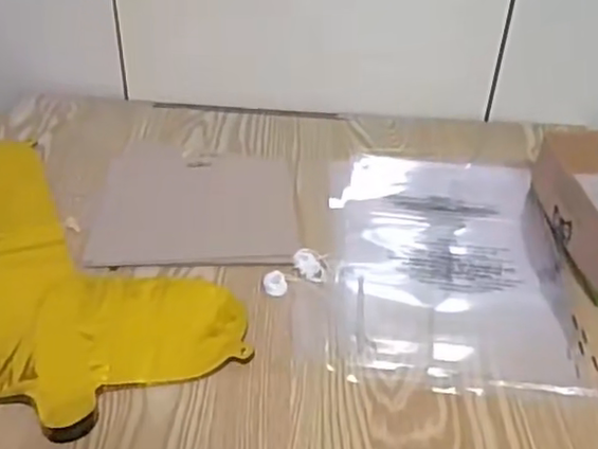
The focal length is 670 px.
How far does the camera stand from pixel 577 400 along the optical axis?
533 millimetres

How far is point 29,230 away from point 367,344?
341 mm

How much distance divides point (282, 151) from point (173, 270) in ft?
0.74

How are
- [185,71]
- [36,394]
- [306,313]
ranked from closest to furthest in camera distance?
[36,394]
[306,313]
[185,71]

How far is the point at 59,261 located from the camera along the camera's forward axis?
2.031 ft

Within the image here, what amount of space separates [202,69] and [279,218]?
268 millimetres

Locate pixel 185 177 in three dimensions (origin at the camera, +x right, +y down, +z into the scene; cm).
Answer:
(-12.4, -5.2, 72.8)

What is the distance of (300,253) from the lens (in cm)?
63.1

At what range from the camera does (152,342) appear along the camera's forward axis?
1.798 ft

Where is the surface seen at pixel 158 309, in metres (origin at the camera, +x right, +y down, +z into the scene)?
(-0.121, 0.072, 0.579)

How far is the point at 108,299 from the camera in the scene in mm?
586

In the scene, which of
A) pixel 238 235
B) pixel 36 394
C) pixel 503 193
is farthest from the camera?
pixel 503 193

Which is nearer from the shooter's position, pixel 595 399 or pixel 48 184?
pixel 595 399

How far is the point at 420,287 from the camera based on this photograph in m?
0.61

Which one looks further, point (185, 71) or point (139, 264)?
point (185, 71)

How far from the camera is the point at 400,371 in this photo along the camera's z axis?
541 millimetres

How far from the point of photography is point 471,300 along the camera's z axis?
0.60m

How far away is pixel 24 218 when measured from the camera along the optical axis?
65.7cm

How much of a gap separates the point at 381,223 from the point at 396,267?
6.5 centimetres

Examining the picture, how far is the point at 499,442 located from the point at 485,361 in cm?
7.1

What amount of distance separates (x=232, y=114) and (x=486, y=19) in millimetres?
331

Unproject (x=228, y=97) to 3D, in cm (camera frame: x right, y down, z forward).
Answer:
(-9.2, -16.4, 85.6)

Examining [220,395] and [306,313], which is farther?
[306,313]
